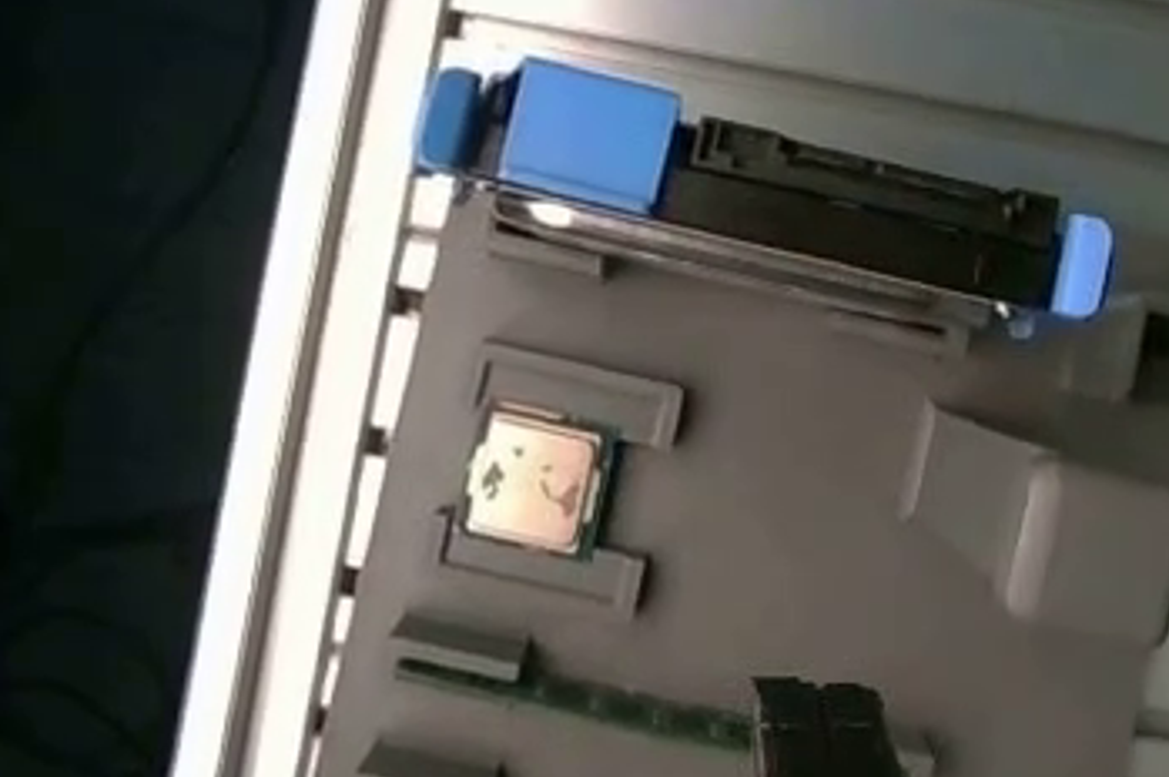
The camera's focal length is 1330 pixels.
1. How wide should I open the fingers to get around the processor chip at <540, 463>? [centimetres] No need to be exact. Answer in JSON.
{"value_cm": 4}
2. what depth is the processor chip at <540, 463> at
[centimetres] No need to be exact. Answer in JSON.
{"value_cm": 35}
